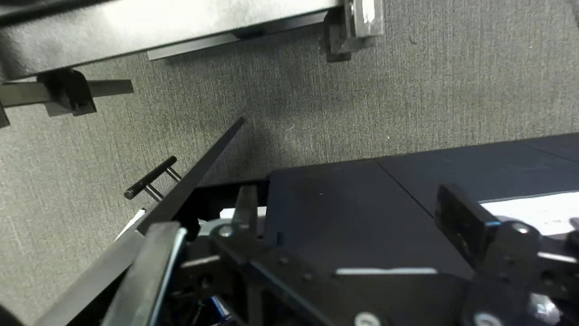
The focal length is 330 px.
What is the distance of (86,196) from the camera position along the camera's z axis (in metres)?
1.161

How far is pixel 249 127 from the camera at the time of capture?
110.7cm

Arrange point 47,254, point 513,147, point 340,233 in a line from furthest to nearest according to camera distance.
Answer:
point 47,254 → point 513,147 → point 340,233

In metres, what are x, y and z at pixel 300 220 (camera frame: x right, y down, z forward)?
(0.022, 0.114, 0.664)

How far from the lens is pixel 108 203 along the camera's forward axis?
116.9 cm

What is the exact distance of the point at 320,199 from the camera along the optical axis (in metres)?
0.761

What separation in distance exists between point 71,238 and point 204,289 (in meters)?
1.349

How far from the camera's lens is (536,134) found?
3.586 feet

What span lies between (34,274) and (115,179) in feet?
1.683

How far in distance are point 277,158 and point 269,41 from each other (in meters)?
0.378

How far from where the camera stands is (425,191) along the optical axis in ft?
2.383

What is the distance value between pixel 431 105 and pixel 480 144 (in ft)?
0.680

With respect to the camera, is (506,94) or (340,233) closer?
(340,233)

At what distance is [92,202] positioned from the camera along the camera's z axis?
1.167m

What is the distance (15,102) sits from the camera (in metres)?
0.257

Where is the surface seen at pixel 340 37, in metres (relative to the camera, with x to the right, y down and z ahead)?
(0.040, -0.098, 0.258)

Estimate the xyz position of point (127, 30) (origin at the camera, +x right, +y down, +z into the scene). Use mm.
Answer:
(-119, -99, 245)

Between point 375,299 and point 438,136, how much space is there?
113.0cm

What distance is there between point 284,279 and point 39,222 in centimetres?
142.9

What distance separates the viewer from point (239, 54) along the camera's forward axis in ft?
3.417

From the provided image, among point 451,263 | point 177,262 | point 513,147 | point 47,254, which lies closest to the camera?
point 177,262

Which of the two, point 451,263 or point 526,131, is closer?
point 451,263
